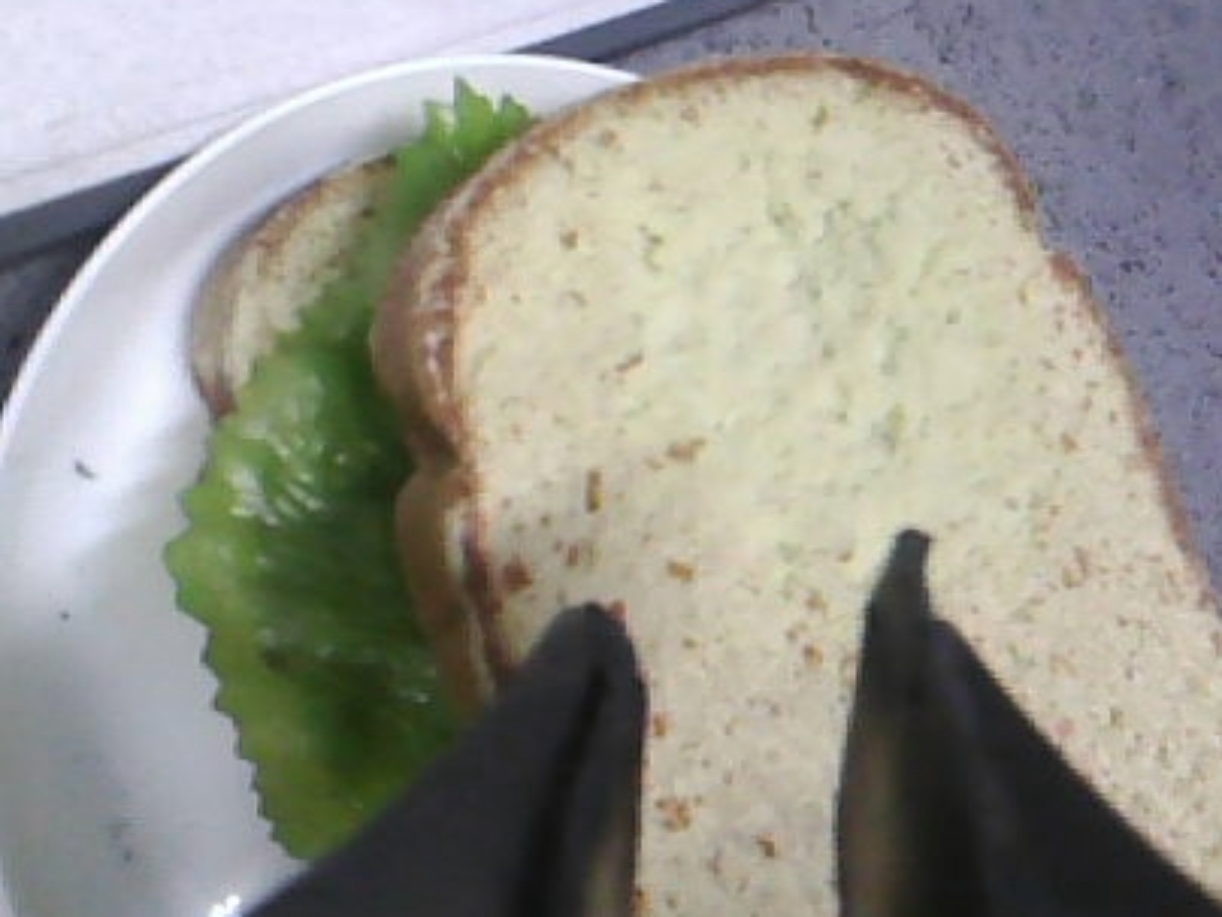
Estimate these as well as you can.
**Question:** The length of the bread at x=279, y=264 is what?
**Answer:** 3.8 centimeters

